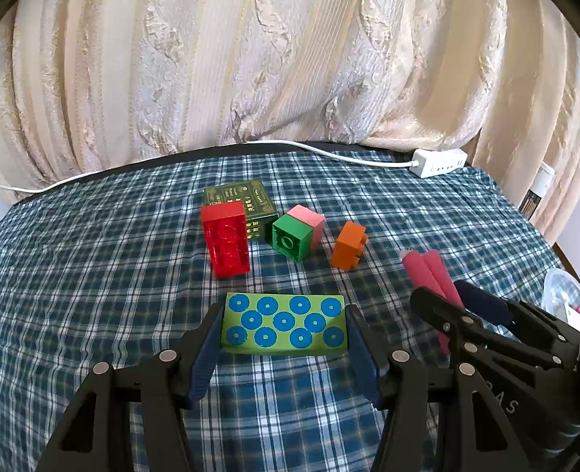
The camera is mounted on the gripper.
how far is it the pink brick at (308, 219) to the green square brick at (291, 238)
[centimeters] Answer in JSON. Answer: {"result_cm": 2.6}
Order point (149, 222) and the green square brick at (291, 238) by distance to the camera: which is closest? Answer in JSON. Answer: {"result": "green square brick at (291, 238)"}
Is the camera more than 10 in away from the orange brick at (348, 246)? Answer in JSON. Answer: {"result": false}
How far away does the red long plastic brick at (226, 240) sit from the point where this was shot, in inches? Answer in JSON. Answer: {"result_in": 7.1}
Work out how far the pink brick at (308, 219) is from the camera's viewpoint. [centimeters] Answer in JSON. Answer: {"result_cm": 22.0}
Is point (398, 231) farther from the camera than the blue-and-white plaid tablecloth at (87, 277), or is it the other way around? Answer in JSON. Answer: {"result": "point (398, 231)"}
